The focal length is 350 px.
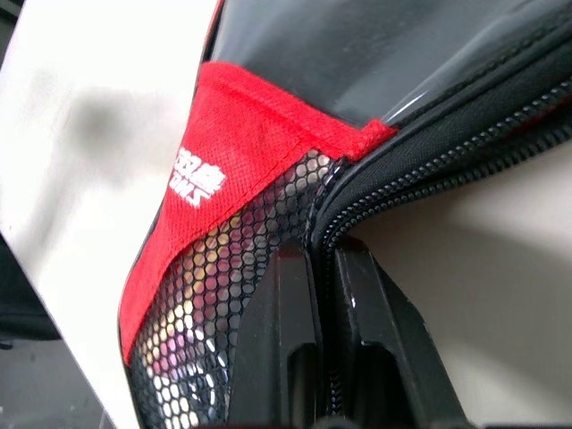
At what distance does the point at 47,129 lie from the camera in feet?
1.117

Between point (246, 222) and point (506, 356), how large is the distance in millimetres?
77

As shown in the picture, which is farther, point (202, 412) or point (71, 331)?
point (71, 331)

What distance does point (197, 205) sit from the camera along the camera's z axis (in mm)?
114

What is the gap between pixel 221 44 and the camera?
0.455 ft

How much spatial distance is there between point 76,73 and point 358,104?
13.03 inches

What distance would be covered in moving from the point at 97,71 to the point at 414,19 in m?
0.291

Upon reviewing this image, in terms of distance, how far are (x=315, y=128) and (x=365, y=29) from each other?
0.033 m

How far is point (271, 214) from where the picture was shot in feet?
0.331

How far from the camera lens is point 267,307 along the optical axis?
6.8cm

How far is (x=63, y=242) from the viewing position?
0.265 meters

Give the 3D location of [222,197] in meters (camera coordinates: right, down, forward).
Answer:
(-0.020, -0.005, 0.109)

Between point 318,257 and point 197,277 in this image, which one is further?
point 197,277

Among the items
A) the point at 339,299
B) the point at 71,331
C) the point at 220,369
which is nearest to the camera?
the point at 339,299

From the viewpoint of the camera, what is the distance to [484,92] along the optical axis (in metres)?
0.065

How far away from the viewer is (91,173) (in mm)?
260

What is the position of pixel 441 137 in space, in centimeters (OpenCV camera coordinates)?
(3.1, -1.5, 6.9)
